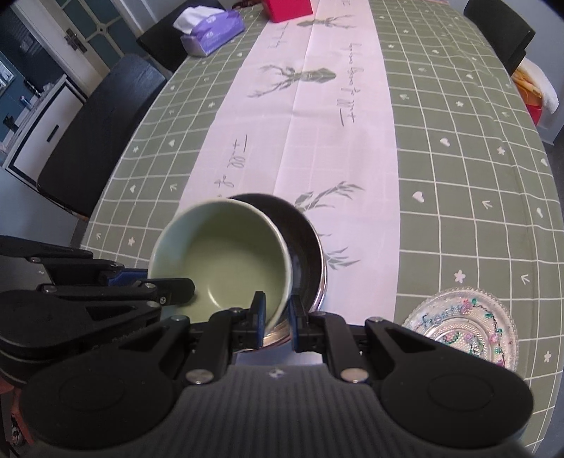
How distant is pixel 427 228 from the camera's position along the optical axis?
26.6 cm

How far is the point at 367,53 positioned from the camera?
1.345 ft

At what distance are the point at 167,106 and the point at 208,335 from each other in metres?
0.570

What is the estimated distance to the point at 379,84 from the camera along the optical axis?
368mm

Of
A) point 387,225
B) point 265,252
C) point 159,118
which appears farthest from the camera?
point 159,118

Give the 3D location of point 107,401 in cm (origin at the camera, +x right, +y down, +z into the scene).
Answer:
(-3.7, 3.5, 4.0)

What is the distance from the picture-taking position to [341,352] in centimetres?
6.8

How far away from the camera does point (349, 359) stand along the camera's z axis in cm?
6.4

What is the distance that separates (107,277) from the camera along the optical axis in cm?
14.2

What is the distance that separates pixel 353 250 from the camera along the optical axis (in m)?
0.280

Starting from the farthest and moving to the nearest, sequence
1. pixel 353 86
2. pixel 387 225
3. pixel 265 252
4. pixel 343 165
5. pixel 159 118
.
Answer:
1. pixel 159 118
2. pixel 353 86
3. pixel 343 165
4. pixel 387 225
5. pixel 265 252

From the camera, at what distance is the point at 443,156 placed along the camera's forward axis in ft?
0.961

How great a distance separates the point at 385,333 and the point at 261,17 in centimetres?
88.6

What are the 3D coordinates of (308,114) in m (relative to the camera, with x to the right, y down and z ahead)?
(0.045, -0.189, 0.373)

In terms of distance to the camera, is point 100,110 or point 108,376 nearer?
point 108,376

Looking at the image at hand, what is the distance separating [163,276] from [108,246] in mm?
305

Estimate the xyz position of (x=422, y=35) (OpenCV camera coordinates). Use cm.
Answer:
(33.6, -47.3, 41.0)

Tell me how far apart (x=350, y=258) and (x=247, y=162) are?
197 millimetres

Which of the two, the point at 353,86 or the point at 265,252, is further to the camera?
the point at 353,86

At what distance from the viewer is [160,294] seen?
5.79 inches

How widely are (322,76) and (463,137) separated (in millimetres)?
263

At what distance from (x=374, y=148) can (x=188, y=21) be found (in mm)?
592

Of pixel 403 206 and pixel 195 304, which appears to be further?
pixel 403 206
